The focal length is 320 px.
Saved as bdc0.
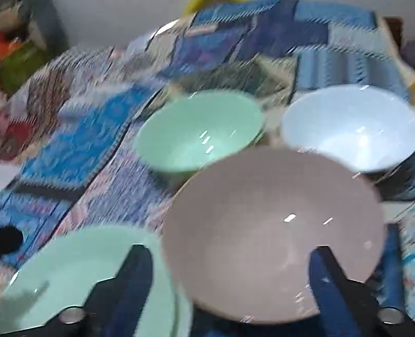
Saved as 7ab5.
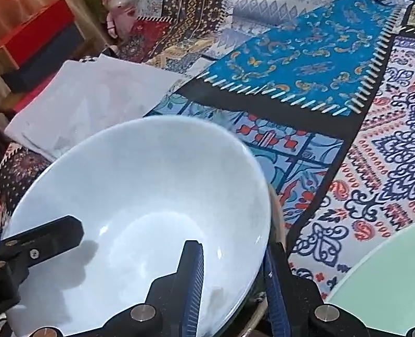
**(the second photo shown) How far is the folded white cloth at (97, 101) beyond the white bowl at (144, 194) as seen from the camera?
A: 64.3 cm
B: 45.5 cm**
B

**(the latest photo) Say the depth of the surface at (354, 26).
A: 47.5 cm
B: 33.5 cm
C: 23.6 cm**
B

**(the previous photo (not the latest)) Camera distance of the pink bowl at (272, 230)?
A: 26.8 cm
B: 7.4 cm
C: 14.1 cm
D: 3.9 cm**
A

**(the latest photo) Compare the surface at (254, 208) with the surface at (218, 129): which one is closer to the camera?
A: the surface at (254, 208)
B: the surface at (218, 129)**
A

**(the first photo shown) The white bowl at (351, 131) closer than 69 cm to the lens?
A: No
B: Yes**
B

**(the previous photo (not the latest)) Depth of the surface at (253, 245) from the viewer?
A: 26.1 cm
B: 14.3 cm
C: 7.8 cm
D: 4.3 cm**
A

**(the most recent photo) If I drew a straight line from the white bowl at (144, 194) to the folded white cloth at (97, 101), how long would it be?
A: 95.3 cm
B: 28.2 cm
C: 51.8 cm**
C

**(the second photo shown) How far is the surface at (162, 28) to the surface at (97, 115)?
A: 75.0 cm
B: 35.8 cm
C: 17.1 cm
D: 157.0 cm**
B

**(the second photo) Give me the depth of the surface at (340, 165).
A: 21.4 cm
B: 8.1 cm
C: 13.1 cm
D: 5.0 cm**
A

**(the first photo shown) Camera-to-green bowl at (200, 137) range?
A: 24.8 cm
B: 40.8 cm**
B

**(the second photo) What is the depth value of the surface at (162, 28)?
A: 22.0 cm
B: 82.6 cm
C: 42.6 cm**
B

